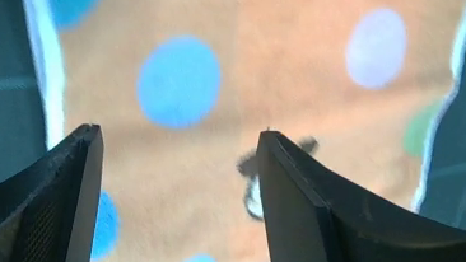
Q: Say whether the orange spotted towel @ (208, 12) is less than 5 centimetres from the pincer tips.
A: No
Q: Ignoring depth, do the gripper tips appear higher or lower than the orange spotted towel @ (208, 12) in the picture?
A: Lower
